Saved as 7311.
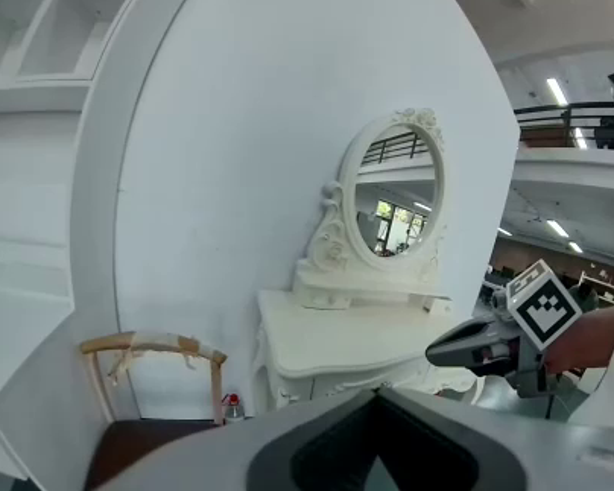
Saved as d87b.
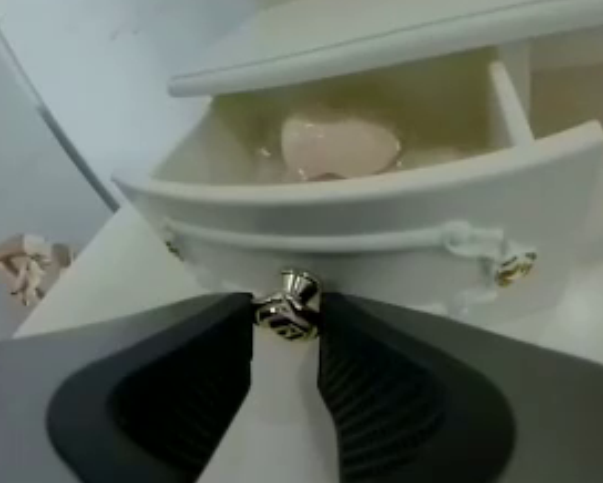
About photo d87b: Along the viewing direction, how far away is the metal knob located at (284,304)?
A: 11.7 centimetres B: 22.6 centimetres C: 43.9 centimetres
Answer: A
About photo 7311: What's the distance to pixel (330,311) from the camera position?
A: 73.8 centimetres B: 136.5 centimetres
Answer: A
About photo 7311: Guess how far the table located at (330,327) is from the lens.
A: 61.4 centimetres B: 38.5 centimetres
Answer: A
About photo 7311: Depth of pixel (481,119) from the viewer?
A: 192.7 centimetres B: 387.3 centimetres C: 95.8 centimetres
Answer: C
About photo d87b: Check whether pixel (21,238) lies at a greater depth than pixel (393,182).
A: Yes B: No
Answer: A
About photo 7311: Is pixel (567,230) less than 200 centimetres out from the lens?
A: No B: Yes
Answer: A
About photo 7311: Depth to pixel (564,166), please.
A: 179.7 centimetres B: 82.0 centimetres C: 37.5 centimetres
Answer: A
